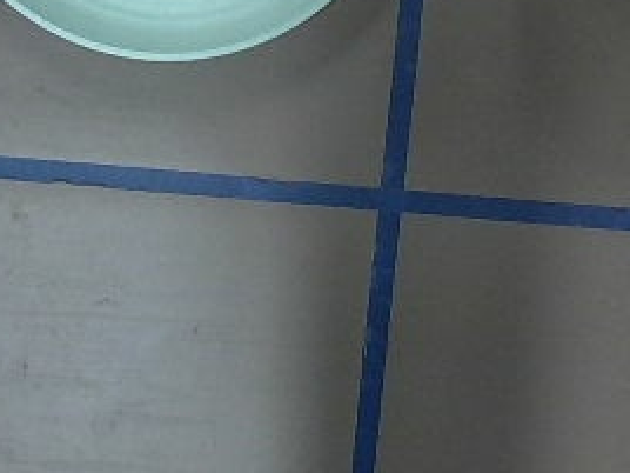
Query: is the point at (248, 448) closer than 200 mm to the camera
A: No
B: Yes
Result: A
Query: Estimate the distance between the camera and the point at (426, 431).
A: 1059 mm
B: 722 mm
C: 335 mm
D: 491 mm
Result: D
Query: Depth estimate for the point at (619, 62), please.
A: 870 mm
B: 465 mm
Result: B
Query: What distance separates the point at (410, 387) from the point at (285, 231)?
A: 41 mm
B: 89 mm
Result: B
